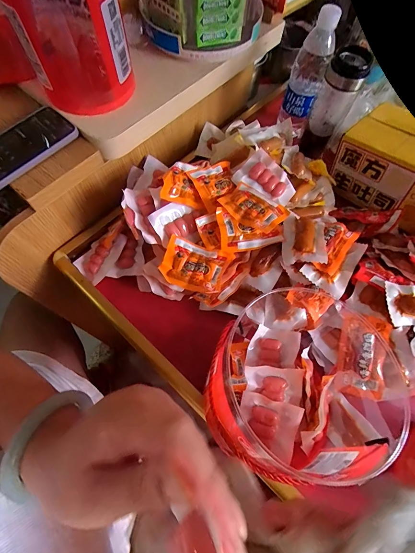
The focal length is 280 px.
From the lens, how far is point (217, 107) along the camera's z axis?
1.863 ft

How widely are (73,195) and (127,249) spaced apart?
0.361ft

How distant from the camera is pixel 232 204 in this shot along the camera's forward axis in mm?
415

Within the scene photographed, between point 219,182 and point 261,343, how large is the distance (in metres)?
0.250

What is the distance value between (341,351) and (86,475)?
358mm

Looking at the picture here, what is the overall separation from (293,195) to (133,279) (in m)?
0.289

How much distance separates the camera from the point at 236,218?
41.1 cm

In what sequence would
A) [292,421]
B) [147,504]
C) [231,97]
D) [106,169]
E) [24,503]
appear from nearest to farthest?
[147,504], [24,503], [292,421], [106,169], [231,97]

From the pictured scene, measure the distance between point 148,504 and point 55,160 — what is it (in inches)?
16.65

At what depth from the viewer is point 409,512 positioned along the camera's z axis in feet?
0.392

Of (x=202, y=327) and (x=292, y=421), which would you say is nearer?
(x=292, y=421)

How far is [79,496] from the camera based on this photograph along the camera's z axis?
0.143m

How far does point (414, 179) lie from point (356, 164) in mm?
92

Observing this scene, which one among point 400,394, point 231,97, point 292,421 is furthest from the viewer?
point 231,97

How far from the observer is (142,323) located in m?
0.458

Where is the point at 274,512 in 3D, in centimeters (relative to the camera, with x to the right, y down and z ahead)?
(3.9, 13.6, 16.2)

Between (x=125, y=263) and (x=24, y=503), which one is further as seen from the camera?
(x=125, y=263)

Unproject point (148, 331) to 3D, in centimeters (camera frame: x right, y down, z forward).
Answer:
(-9.5, 8.9, 45.7)

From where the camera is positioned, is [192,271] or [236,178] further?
[236,178]

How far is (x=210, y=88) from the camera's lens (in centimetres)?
50.3

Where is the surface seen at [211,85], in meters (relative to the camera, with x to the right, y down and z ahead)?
(0.007, -0.337, 0.498)

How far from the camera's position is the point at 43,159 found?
38.9 cm

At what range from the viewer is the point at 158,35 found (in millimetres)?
466
